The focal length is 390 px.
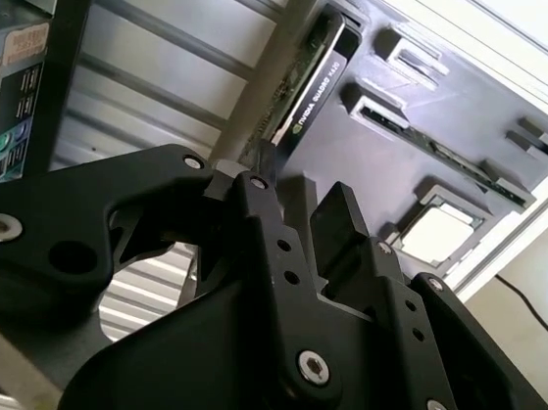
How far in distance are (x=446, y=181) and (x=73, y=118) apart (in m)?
0.261

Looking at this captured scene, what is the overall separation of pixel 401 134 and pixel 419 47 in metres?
0.051

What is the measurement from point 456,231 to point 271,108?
0.557 feet

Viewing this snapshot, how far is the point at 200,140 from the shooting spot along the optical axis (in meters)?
0.266

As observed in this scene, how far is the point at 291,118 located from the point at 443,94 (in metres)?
0.123

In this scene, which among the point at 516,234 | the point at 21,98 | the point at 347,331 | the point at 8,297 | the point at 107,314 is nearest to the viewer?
the point at 8,297

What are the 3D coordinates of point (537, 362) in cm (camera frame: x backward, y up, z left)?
(-178.6, -73.9, -123.4)

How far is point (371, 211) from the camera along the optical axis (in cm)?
28.8

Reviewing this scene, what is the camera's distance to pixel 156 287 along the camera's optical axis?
34.7cm

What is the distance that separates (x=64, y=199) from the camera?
7.4 centimetres

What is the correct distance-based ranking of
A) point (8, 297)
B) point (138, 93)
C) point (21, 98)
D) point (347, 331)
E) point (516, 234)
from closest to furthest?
point (8, 297), point (347, 331), point (21, 98), point (138, 93), point (516, 234)

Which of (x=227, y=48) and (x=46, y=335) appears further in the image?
(x=227, y=48)

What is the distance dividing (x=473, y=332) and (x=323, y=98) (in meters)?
0.112

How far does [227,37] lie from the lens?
22.8 centimetres

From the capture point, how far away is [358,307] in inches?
4.04

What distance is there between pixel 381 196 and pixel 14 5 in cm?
24.4

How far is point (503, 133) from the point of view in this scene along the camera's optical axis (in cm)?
25.2

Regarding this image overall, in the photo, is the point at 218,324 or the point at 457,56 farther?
the point at 457,56

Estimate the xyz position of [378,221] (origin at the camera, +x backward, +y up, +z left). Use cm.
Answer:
(-29.3, -1.3, -8.0)

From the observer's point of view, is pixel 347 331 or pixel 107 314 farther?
pixel 107 314

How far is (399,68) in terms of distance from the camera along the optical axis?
0.210 meters

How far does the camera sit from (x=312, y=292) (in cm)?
7.8

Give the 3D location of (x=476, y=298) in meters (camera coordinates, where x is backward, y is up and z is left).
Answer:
(-1.553, -0.382, -0.824)
